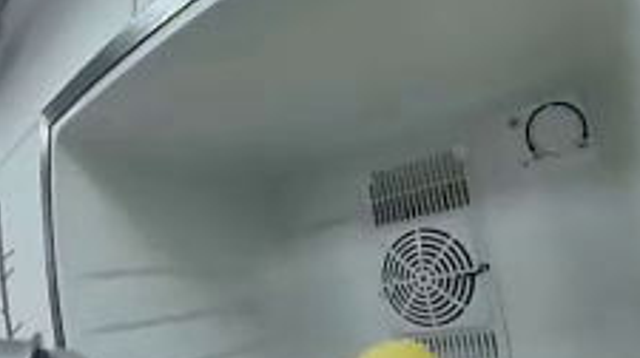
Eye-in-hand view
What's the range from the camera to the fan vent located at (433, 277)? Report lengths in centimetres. Around 33.9 centimetres.
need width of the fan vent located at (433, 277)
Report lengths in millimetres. Maybe 79 millimetres.
